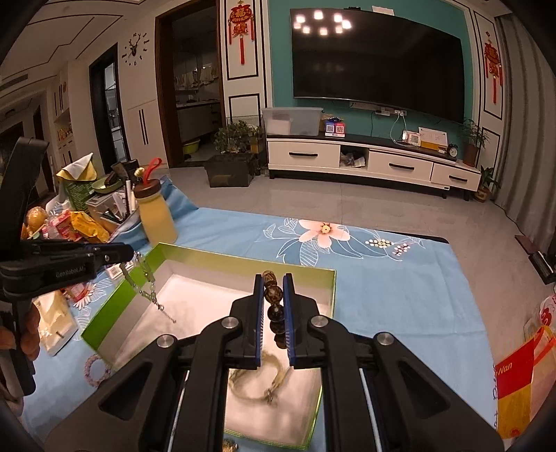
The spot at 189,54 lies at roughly two hundred eighty-five centimetres from the camera.
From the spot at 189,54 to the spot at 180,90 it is eighty-three centimetres.
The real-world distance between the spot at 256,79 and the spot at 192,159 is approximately one hundred forty-nine centimetres.
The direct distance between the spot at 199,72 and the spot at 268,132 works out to two hundred eighty-nine centimetres.
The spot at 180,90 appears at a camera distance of three hundred two centimetres.
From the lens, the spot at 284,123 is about one hundred sixty centimetres away.
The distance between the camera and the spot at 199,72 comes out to three hundred nine centimetres.
